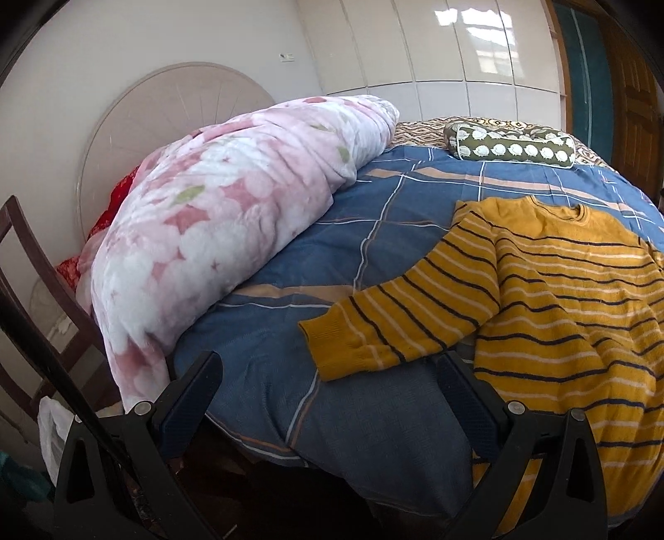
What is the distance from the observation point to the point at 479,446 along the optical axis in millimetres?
63

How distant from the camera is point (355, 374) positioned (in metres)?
0.246

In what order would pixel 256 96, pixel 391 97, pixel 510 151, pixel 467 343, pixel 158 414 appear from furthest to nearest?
pixel 391 97
pixel 256 96
pixel 510 151
pixel 467 343
pixel 158 414

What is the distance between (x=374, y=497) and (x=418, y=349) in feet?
0.514

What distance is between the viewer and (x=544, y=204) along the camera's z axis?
367 mm

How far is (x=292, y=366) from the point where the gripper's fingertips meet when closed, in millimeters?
162

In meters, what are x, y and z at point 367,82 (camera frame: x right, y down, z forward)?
(0.321, -1.716, 1.720)

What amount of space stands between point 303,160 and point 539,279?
40.9 cm

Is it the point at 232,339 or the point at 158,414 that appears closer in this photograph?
the point at 158,414

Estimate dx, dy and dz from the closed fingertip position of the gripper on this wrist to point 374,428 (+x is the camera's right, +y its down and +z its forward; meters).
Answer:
(0.041, 0.103, 0.075)

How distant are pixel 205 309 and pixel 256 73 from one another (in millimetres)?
1694

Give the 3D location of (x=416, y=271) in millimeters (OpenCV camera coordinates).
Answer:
(114, -10, 327)

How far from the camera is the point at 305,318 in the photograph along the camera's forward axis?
12.85 inches

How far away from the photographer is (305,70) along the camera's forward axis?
1.572 m

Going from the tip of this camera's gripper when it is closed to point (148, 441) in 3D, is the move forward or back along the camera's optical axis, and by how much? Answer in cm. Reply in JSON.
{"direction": "back", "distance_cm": 8.3}

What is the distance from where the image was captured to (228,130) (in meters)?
0.406

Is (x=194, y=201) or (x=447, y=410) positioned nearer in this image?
(x=447, y=410)

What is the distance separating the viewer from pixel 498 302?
0.795 feet

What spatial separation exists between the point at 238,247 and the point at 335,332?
0.178 metres

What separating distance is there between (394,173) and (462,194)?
19.1cm

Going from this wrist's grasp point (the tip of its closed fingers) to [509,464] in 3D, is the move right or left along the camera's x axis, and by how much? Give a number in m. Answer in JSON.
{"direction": "right", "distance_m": 0.046}

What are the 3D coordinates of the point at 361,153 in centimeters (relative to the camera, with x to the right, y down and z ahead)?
(8.0, -31.8, 59.0)

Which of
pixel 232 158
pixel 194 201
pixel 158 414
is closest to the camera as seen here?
pixel 158 414

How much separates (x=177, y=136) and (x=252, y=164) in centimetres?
100.2

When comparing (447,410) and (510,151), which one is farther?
(510,151)

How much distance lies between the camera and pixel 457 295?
0.269 metres

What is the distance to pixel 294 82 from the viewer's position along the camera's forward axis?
1.515 meters
